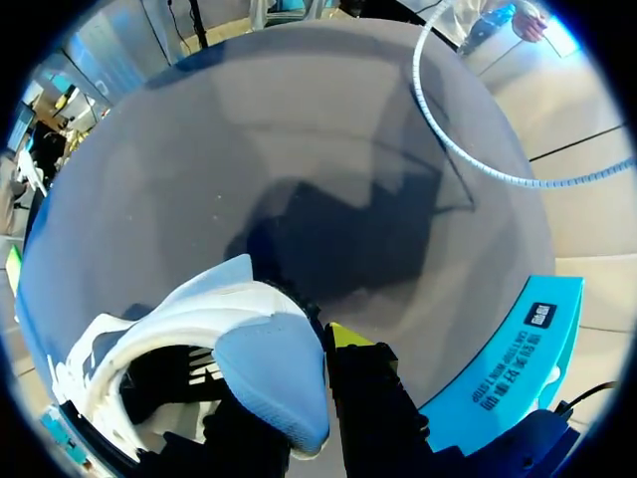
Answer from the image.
From where this photo was taken, how far away is the point at (400,144), in inches? Reply in plain English. Roughly 8.6 inches from the viewpoint.
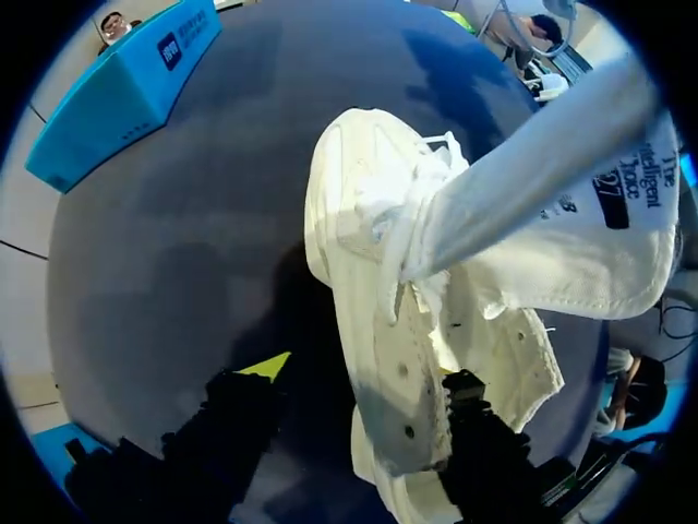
From where this photo was taken, how far away is the point at (297,241), in inches? Reply in plain English. Roughly 6.5 inches from the viewpoint.
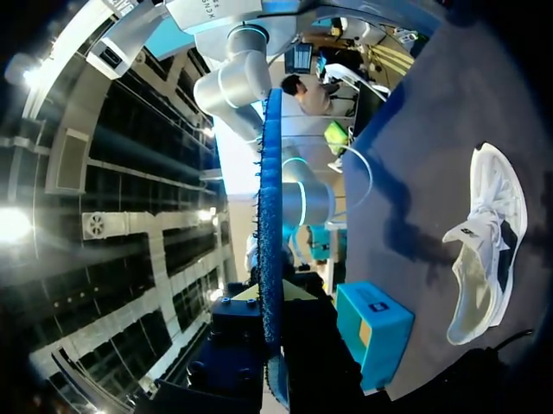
From where this photo was taken, how far away is the point at (213,183), in inches? Reply in plain English. Roughly 240.2 inches from the viewpoint.
